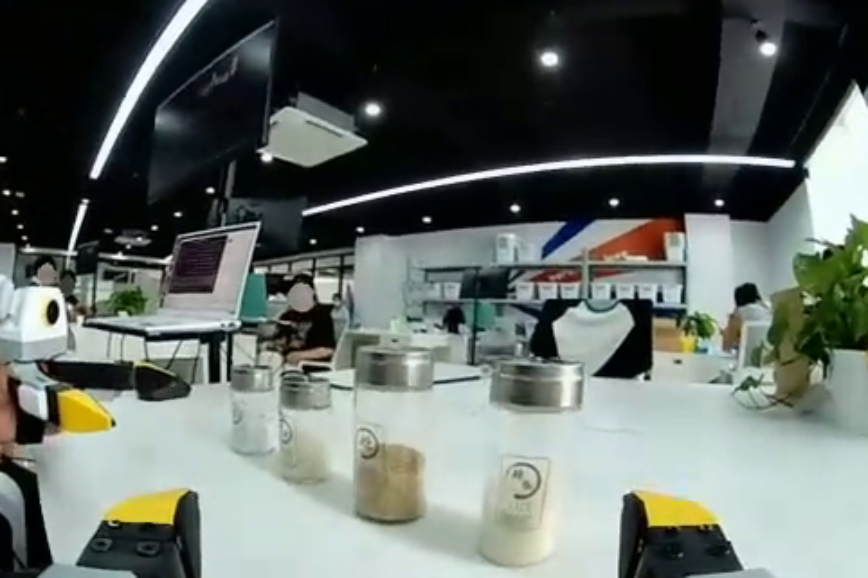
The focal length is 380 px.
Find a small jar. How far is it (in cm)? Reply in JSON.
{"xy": [303, 398], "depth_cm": 29.0}
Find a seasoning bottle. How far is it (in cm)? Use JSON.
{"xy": [535, 395], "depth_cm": 18.2}
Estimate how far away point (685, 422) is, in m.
0.473
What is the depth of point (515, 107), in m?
3.020
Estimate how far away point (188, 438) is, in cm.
36.4
